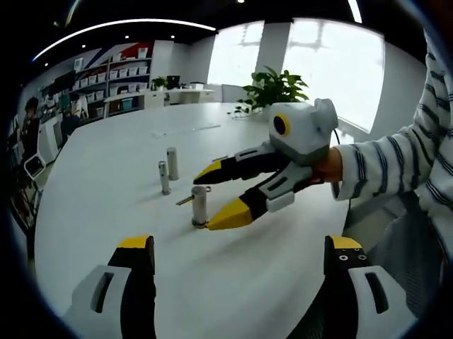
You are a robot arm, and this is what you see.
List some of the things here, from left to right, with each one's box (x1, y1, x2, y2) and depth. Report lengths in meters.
1. white storage bin: [128, 83, 137, 93], 3.399 m
2. white storage bin: [129, 67, 138, 76], 3.085 m
3. white storage bin: [139, 83, 147, 92], 3.642 m
4. green potted plant: [152, 76, 168, 90], 2.511 m
5. silver metal cylinder: [159, 161, 171, 195], 0.221 m
6. silver metal cylinder: [167, 147, 178, 181], 0.266 m
7. silver metal cylinder: [191, 186, 208, 228], 0.202 m
8. green potted plant: [235, 66, 309, 114], 0.778 m

